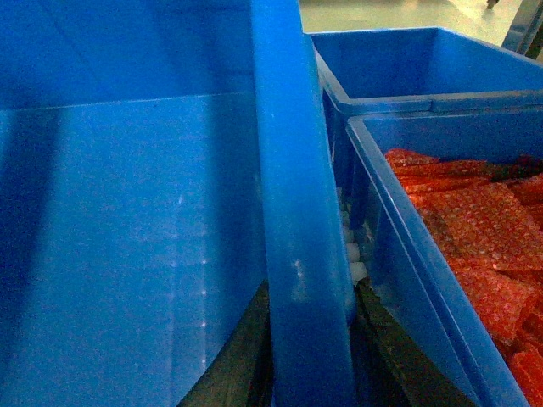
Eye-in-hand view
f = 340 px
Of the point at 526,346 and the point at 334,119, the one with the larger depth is the point at 334,119.
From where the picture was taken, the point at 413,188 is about 40.2 cm away.
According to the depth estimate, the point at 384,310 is 8.0 cm from the camera.
